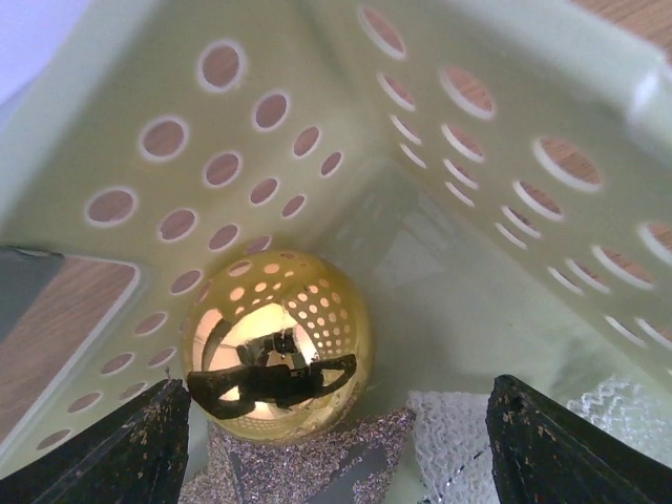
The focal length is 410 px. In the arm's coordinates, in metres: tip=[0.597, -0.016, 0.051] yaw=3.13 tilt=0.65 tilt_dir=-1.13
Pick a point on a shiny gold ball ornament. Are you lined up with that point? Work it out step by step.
Shiny gold ball ornament: at (278, 343)
Spot straight below the gripper: (337, 404)
Offset right in the image ≈ -0.010 m
Offset up in the image ≈ 0.014 m
Image right, in the arm's axes = (cos(yaw), sin(yaw)) = (cos(3.13), sin(3.13)) = (-1.000, 0.012)
Image up, in the arm's axes = (-sin(yaw), cos(yaw)) = (-0.012, -1.000)
Move = offset right * image right + offset up * image up = -0.010 * (-1.000, 0.012) + 0.014 * (-0.012, -1.000) = (0.010, -0.014) m
Goal = tip + move = (0.597, -0.016) + (0.010, -0.014) = (0.607, -0.030) m
Length of the move = sqrt(0.010^2 + (-0.014)^2) = 0.017 m
Lined up (within 0.02 m)? 0.017 < 0.02, so yes
